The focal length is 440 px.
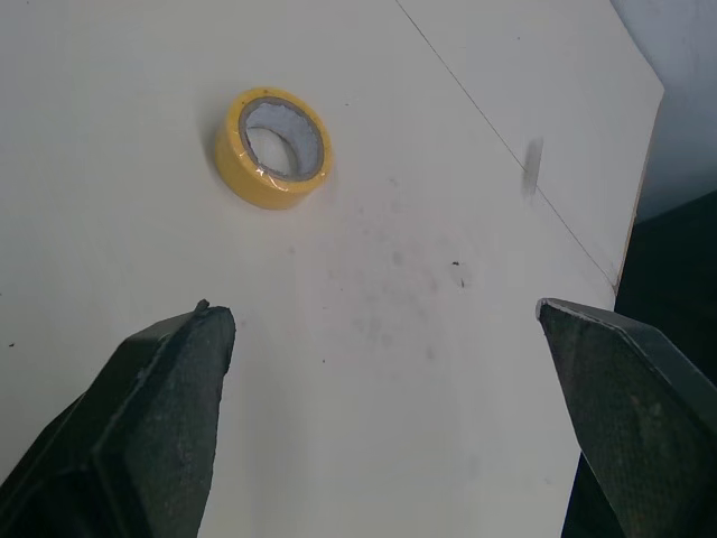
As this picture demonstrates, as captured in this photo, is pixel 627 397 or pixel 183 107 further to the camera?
pixel 183 107

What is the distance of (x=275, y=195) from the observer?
0.18 meters

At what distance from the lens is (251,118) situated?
17.9 centimetres

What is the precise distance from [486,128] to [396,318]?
0.567 feet

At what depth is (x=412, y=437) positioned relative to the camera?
0.20 metres

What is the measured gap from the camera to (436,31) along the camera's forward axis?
0.30 m

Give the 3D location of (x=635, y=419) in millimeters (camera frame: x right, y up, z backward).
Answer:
(43, -23, -68)

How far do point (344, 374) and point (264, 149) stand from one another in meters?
0.10

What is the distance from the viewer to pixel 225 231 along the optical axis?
17.2 centimetres

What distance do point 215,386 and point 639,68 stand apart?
664 millimetres

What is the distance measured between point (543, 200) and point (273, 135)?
0.738ft

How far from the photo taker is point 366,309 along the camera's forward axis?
203 millimetres

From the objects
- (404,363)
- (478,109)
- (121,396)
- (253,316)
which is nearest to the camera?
(121,396)

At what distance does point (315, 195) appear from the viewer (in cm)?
20.3

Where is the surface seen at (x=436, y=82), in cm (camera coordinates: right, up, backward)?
(5.0, 12.3, -28.8)

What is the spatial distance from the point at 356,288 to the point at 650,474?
147mm

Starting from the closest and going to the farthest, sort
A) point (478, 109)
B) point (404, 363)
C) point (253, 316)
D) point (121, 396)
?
point (121, 396)
point (253, 316)
point (404, 363)
point (478, 109)

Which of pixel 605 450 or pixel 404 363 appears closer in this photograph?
pixel 605 450

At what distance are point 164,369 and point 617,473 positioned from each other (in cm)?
7.5

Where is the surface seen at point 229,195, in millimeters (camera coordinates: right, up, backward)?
(-52, 30, -177)

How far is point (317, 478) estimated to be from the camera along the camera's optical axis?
0.16m

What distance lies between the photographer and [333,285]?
0.20 m

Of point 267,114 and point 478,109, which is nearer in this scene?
point 267,114
